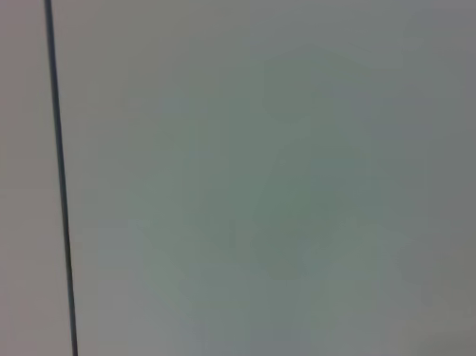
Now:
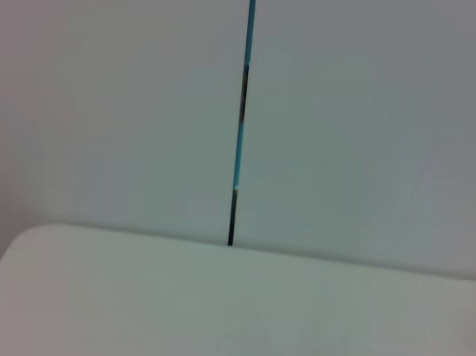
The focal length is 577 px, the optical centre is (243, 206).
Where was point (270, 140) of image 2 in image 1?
[99, 284]
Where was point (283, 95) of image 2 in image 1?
[105, 242]
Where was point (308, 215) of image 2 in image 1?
[152, 352]
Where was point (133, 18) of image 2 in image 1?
out of view
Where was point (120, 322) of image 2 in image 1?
out of view
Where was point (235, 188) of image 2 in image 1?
[70, 333]
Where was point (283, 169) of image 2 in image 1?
[118, 311]
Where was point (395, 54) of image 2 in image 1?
[208, 199]
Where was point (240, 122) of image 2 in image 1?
[65, 271]
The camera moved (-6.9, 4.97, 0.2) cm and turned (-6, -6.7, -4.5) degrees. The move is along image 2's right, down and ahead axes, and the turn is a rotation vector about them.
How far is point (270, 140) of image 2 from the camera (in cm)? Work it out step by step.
Match in image 1: (99, 284)
Lens distortion: small
With the camera's turn undone = (99, 284) rotated by (6, 6.7, 4.5) degrees = (167, 214)
Parallax in x = 167 - 270 = -103 px
Pixels from centre = 167 - 243 = -76 px
Depth = (focal length * move right - pixels from centre * move ahead) / parallax = (577 * (-6.9) - (-76) * 0.2) / (-103) = (-3981.3 - (-15.2)) / (-103) = -3966.1 / (-103) = 38.5 cm
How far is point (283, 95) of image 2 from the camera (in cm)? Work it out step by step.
Match in image 1: (105, 242)
Lens distortion: small
With the camera's turn undone = (105, 242) rotated by (6, 6.7, 4.5) degrees = (175, 173)
Parallax in x = 175 - 283 = -108 px
Pixels from centre = 175 - 243 = -68 px
Depth = (focal length * move right - pixels from centre * move ahead) / parallax = (577 * (-6.9) - (-68) * 0.2) / (-108) = (-3981.3 - (-13.6)) / (-108) = -3967.7 / (-108) = 36.7 cm
